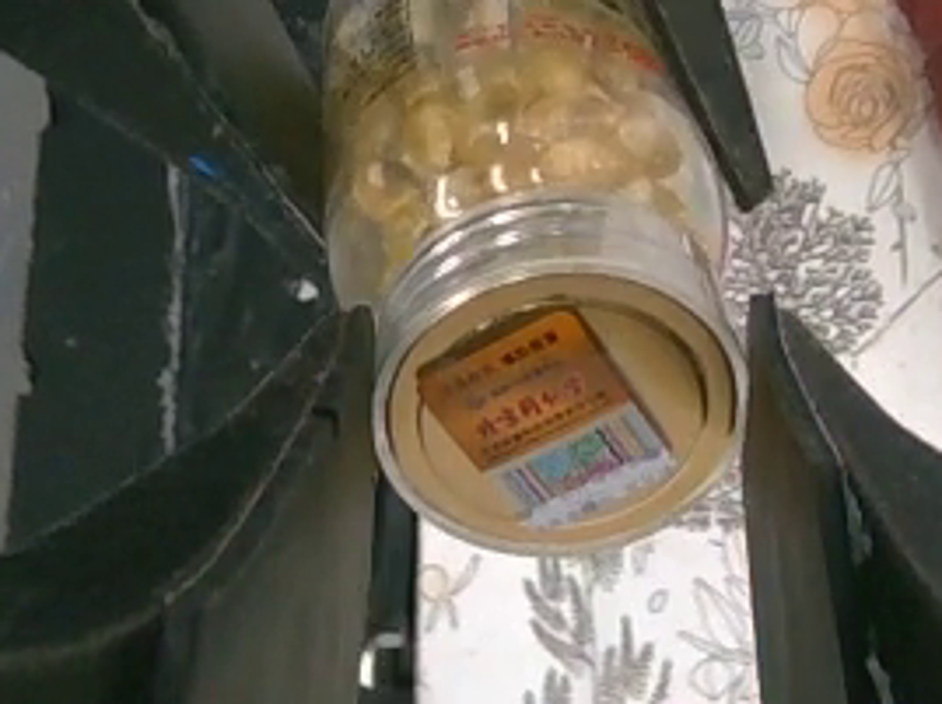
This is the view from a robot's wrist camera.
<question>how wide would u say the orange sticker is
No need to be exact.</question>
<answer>Approximately 0.02m</answer>
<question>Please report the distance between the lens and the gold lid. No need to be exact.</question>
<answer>Approximately 0.15m</answer>
